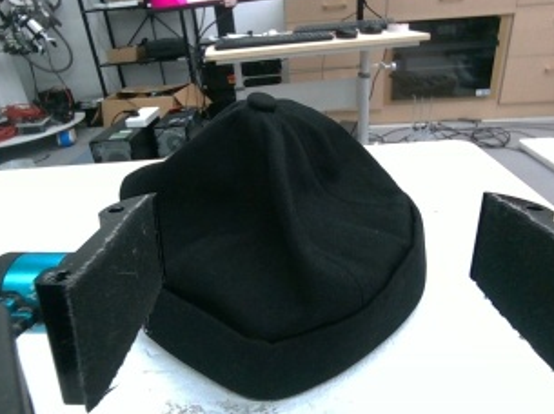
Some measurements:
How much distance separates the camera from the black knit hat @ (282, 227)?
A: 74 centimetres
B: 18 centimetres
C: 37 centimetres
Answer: B
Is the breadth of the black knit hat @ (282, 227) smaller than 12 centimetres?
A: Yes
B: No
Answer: B
